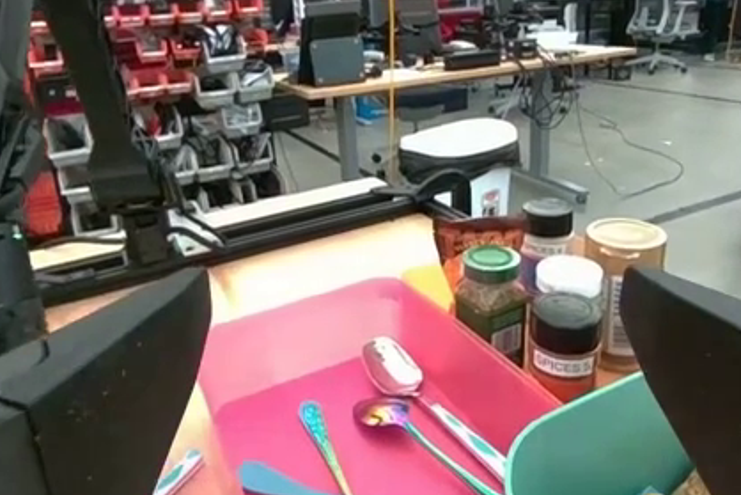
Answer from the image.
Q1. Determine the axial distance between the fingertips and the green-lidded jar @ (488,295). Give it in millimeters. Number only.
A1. 277

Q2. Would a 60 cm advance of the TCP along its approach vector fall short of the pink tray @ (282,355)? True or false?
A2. False.

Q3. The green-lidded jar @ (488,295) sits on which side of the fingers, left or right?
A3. right

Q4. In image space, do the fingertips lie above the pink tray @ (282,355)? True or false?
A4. True.

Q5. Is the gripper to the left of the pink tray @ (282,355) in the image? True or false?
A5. False.

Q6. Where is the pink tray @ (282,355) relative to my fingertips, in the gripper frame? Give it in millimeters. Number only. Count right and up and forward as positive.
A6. [-75, -239, 304]

